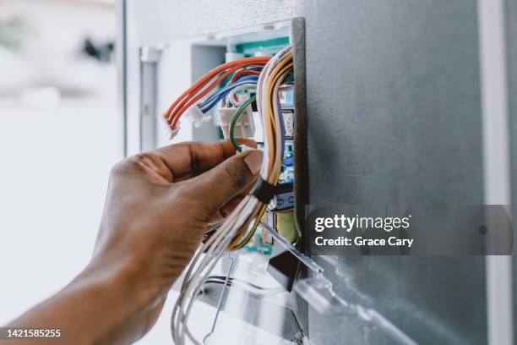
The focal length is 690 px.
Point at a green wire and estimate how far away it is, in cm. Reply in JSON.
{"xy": [236, 118], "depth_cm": 46.1}
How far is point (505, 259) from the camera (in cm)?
36.6
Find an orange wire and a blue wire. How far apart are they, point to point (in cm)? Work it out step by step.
Orange wire: pixel (206, 79), depth ≈ 47.5 cm
Blue wire: pixel (225, 92), depth ≈ 47.8 cm
Gap across the image ≈ 1.5 cm
Depth gap = 47.8 - 47.5 = 0.3 cm
Straight-line distance = √(gap across the image² + depth gap²) = √(1.5² + 0.3²) = 1.5 cm
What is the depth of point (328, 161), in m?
0.433
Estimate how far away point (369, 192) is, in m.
0.411
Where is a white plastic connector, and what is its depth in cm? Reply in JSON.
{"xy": [240, 124], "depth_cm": 47.7}
